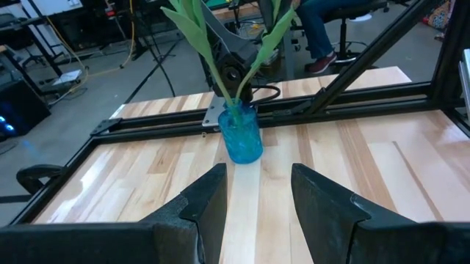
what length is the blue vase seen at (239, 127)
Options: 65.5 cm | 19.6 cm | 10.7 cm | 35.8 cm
10.7 cm
